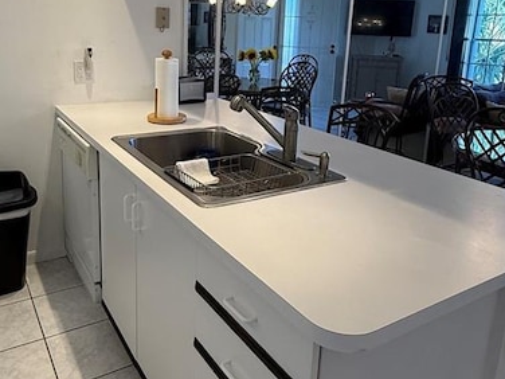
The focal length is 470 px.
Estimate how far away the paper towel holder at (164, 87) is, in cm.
234.0
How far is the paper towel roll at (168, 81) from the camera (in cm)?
231.2
